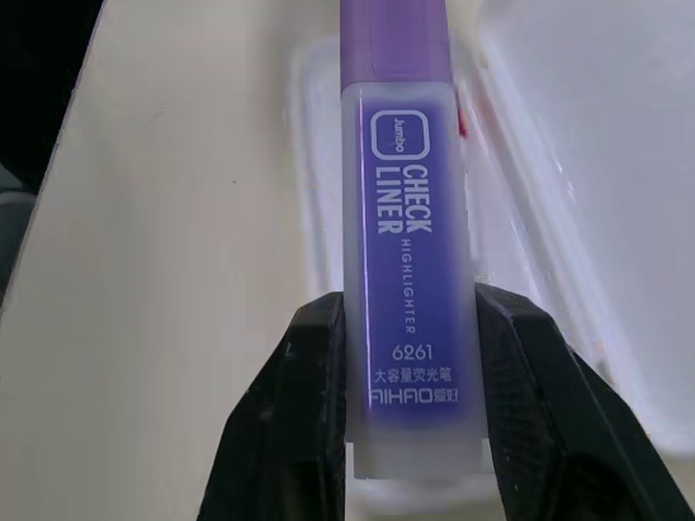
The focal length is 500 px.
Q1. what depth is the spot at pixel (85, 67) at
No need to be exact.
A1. Roughly 241 mm.

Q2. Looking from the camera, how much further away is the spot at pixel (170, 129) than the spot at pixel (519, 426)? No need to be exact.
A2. Roughly 154 mm.

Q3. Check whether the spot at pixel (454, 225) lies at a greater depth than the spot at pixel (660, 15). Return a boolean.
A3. False

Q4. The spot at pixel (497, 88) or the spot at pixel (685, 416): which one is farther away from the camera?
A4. The spot at pixel (497, 88).

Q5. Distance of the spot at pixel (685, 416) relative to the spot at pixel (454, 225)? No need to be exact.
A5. Roughly 103 mm.

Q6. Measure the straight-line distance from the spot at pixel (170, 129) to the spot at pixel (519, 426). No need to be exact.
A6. Roughly 201 mm.

